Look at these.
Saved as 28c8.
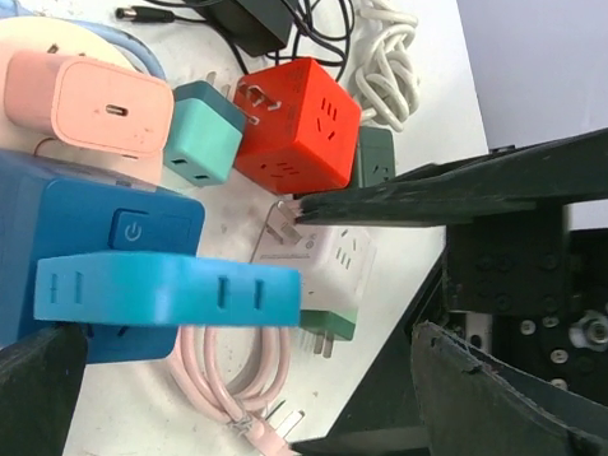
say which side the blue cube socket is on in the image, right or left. left
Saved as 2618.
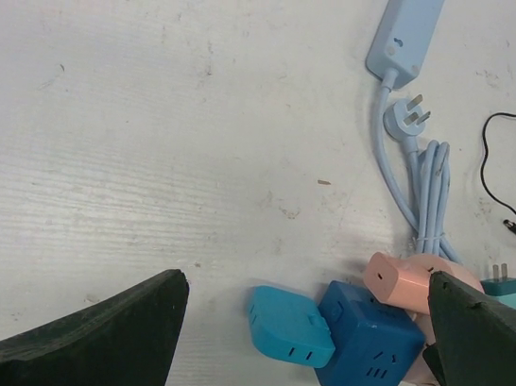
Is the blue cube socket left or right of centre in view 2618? right
